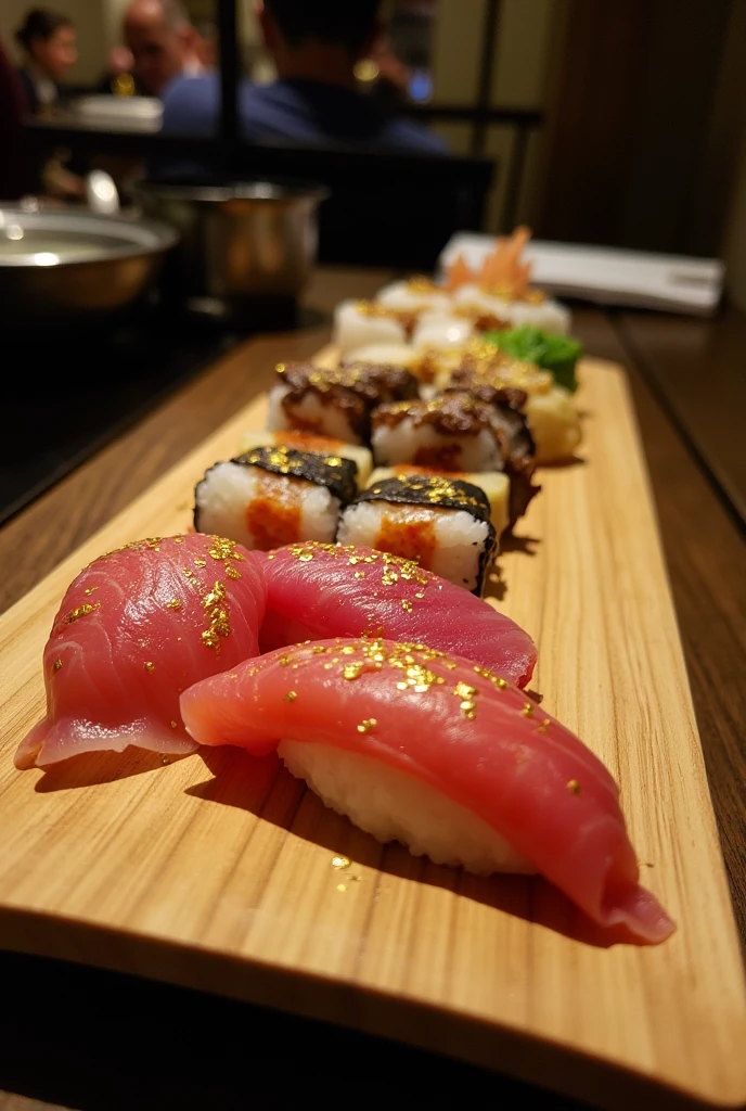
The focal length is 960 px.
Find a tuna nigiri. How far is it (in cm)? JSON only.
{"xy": [437, 766], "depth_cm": 13.8}
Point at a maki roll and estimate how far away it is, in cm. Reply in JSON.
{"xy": [274, 497], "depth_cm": 20.1}
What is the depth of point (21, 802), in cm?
14.4
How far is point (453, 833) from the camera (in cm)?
14.0
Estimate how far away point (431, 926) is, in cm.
13.1
